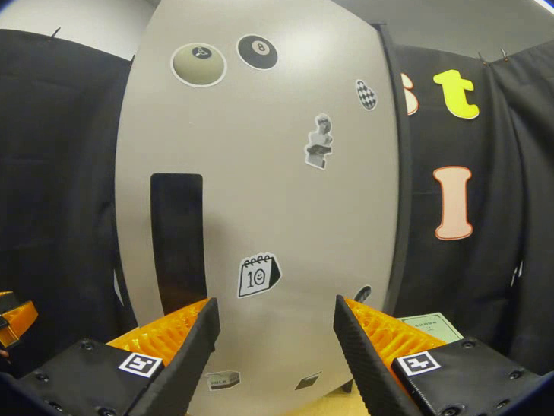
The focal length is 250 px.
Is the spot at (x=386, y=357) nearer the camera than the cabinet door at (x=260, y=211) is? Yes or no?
Yes
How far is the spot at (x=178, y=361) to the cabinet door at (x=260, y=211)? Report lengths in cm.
13.8 centimetres
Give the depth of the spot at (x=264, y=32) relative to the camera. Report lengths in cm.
16.9 centimetres
